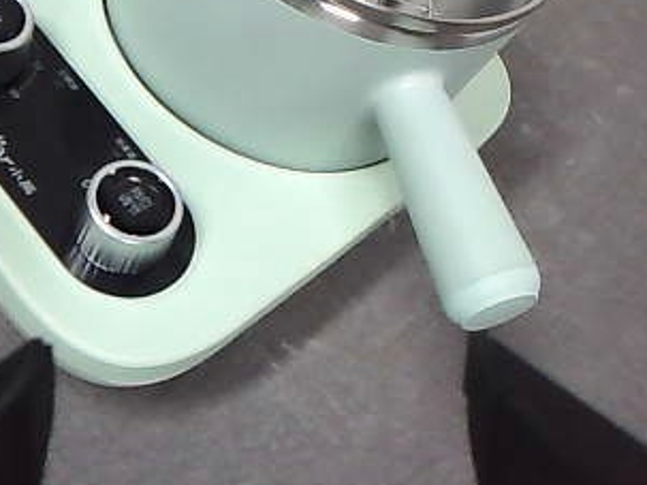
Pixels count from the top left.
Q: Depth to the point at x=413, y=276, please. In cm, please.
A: Approx. 44.1 cm
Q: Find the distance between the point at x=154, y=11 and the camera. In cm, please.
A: Approx. 33.6 cm
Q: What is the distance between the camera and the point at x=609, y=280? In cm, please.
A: Approx. 48.9 cm
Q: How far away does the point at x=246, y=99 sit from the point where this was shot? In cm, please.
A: Approx. 33.6 cm
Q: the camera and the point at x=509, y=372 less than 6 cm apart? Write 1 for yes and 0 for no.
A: 0
